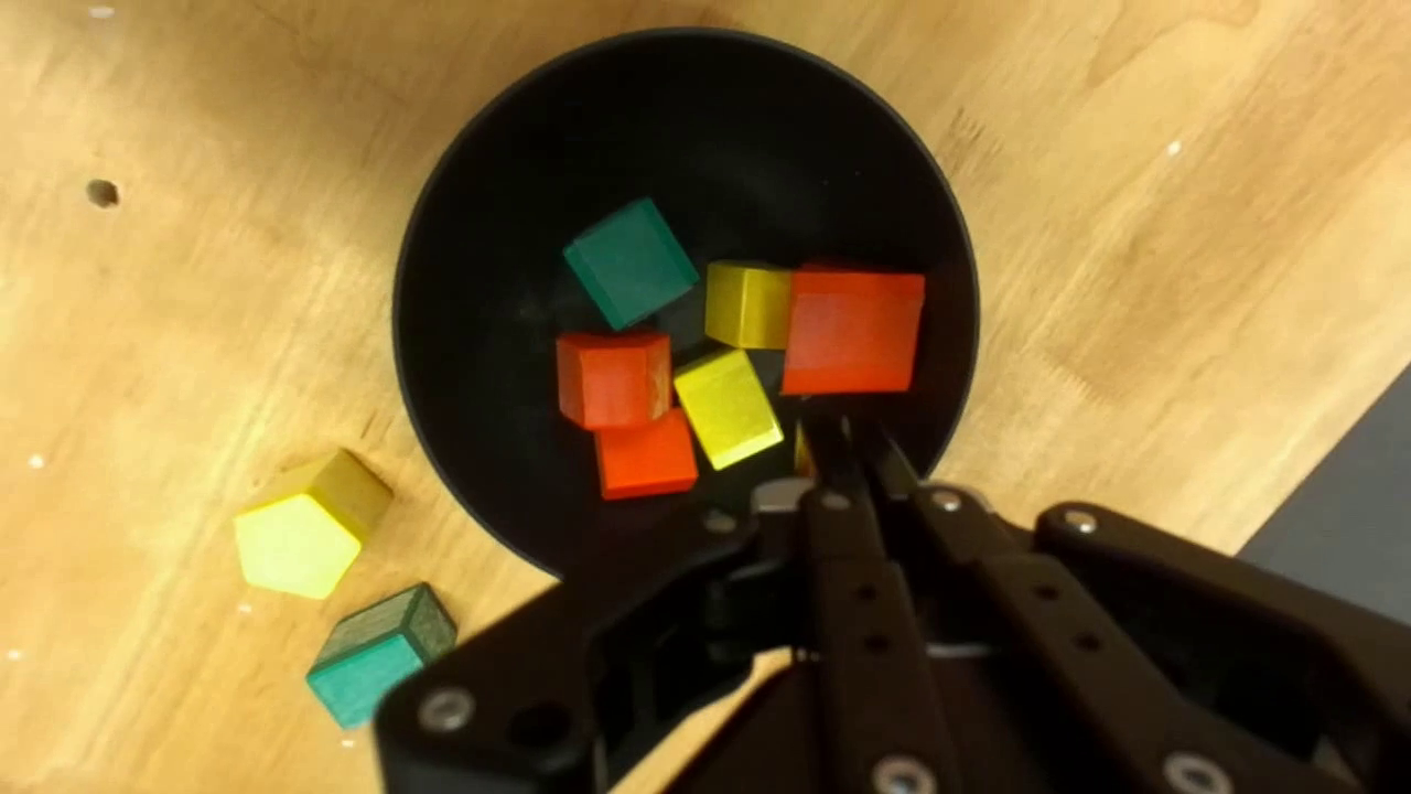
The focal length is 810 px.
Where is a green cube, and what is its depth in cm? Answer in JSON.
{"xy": [631, 266], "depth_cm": 26.1}
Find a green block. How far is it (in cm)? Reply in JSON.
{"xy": [380, 655], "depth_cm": 28.8}
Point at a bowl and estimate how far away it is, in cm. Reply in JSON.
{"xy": [496, 210], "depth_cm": 25.1}
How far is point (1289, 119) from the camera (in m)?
0.296
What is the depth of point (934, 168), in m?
0.224
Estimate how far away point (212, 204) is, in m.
0.271
